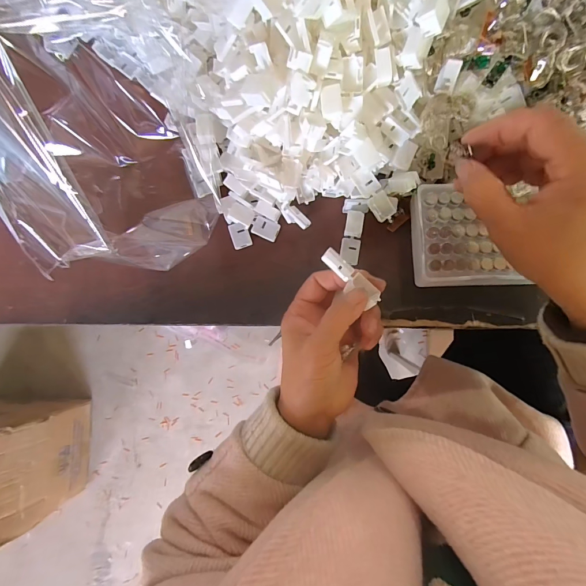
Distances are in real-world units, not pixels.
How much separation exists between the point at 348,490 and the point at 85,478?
111.6 cm

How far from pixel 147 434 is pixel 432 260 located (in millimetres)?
1049

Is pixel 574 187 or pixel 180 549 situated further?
pixel 180 549

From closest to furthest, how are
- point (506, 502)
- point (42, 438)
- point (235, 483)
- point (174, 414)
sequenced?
point (506, 502)
point (235, 483)
point (42, 438)
point (174, 414)

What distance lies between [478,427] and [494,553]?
248 millimetres

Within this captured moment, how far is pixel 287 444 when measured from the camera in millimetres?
263

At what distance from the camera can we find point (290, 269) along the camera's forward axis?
1.163 feet

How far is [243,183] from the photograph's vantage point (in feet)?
1.078

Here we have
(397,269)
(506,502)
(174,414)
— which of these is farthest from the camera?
(174,414)

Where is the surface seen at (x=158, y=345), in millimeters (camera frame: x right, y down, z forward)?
(-433, 170, 1068)

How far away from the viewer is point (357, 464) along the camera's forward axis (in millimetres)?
263

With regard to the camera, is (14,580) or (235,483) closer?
(235,483)

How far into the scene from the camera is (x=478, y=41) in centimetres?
25.9

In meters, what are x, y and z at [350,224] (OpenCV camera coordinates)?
(0.059, -0.071, 0.342)

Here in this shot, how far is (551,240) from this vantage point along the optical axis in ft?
0.633

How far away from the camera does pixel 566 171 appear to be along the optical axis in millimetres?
178

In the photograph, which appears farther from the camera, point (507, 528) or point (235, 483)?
point (235, 483)

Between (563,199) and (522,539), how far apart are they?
0.174 meters

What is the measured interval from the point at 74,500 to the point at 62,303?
1160 mm

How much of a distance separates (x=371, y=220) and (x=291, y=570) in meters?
0.291

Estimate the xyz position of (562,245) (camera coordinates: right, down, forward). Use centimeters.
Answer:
(15.5, -2.7, 19.1)

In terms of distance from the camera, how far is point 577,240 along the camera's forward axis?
0.185 metres

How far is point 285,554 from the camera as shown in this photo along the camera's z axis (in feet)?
0.637
